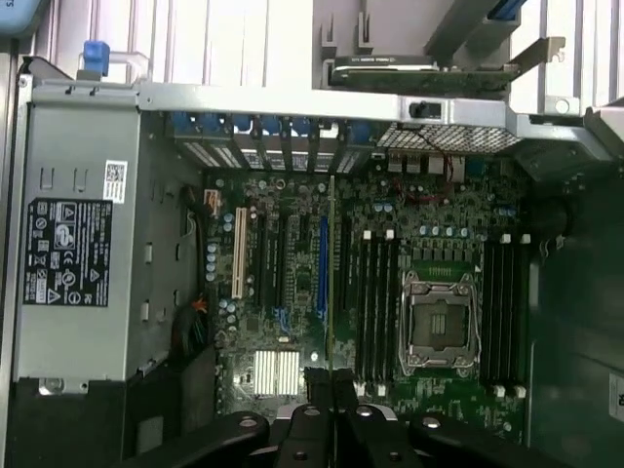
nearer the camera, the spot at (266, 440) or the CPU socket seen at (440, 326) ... spot at (266, 440)
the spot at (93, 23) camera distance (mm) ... 394
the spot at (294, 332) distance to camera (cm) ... 37
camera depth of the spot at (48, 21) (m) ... 0.39
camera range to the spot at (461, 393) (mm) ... 377
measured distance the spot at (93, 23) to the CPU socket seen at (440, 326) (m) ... 0.47
